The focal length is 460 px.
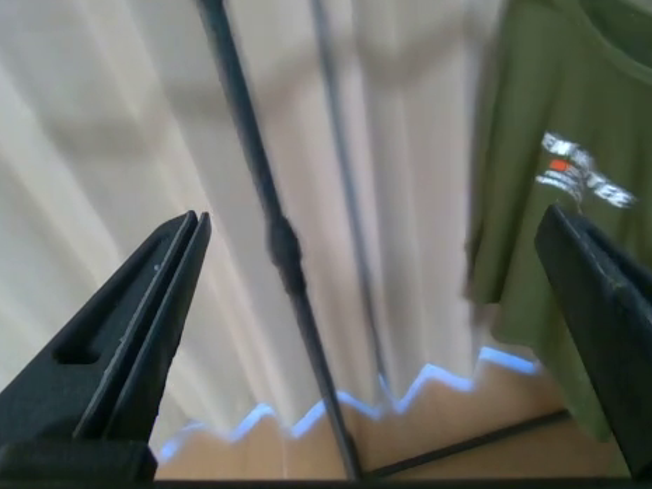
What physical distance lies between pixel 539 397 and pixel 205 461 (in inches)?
33.22

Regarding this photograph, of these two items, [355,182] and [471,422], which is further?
[471,422]

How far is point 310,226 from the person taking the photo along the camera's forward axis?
29.49 inches

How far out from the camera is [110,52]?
1.796 feet

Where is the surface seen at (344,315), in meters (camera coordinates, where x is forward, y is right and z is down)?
(0.888, 0.035, 0.140)

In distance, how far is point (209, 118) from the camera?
2.033 feet

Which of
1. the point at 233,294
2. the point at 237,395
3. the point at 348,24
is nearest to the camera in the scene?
the point at 348,24

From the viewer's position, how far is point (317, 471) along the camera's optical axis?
3.469 feet

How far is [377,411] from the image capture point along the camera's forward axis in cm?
110.5

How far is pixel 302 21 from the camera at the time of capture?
1.773 ft

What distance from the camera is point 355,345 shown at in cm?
94.8

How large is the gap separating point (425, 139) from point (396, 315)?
1.281 feet

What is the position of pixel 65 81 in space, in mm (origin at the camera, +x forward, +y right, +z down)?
(566, -323, -201)

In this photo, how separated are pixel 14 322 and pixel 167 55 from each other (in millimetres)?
602

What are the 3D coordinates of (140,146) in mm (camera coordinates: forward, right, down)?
(633, -256, -136)

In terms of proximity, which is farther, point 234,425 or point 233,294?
point 234,425

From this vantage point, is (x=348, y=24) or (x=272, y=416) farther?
(x=272, y=416)

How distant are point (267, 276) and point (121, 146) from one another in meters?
0.324

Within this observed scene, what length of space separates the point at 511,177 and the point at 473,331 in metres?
0.468

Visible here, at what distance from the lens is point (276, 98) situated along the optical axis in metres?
0.605

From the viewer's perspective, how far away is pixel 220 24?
1.060 feet

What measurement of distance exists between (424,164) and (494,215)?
0.131m

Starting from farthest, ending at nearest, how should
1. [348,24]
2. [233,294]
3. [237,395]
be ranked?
[237,395] → [233,294] → [348,24]
